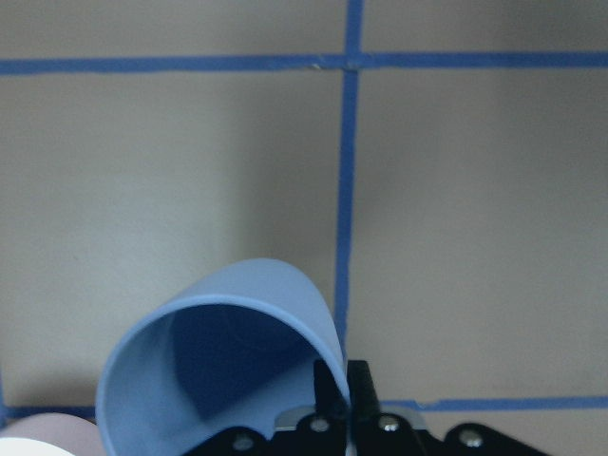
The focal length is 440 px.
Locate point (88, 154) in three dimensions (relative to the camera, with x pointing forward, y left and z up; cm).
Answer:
(28.5, 14.3, 4.7)

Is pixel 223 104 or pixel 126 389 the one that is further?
pixel 223 104

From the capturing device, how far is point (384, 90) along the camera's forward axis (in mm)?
276

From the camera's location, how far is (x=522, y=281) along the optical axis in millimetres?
305

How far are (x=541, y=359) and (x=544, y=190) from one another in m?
0.122

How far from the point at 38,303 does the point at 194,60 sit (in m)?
0.198

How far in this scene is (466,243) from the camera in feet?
0.980

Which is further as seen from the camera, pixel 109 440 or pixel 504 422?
pixel 504 422

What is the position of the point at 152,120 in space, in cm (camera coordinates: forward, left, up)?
(28.1, 10.0, 6.7)

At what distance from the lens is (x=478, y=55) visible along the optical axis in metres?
0.272

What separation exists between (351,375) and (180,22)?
0.227 m

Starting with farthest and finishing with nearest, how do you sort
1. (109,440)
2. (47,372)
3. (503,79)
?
(47,372), (503,79), (109,440)

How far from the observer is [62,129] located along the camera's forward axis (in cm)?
28.2

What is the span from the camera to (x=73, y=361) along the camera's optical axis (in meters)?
0.317

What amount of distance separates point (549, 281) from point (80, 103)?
13.00 inches

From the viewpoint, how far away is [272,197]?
0.291 meters

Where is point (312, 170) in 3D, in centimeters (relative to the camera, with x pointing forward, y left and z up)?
(28.8, 0.0, 3.7)

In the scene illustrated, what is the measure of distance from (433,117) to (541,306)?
152mm

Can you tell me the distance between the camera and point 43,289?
0.305 meters

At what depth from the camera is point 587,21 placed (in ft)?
0.877

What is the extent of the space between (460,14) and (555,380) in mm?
260

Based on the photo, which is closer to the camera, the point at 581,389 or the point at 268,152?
the point at 268,152

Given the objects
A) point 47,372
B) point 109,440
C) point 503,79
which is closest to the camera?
point 109,440
